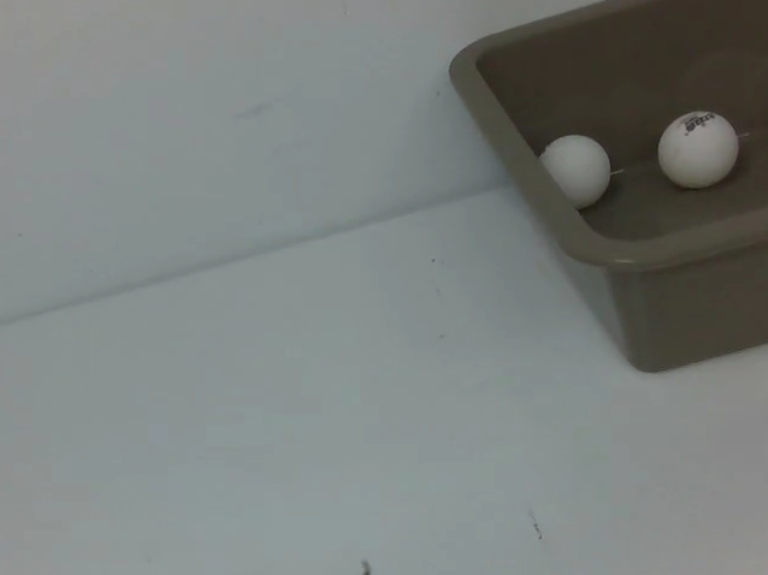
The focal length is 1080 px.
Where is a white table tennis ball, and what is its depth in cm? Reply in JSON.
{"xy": [697, 146], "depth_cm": 56.8}
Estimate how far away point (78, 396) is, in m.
0.58
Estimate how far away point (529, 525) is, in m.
0.45
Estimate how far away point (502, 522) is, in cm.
45.1
